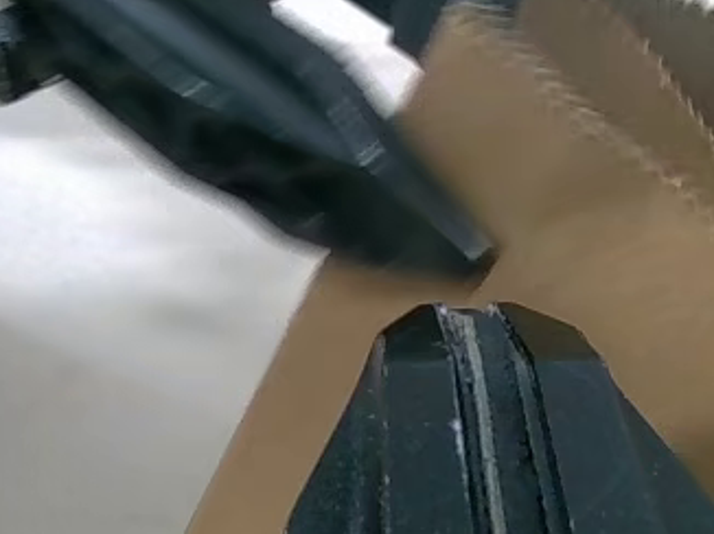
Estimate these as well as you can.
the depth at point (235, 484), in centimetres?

Depth: 13.5 cm.

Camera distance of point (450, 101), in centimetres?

Depth: 10.7 cm.

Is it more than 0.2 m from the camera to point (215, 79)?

Nope

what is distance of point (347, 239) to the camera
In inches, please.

Roughly 4.5 in from the viewpoint.

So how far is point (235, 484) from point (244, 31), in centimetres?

Around 6.8 cm.

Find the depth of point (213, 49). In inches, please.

It's roughly 4.5 in from the lens.

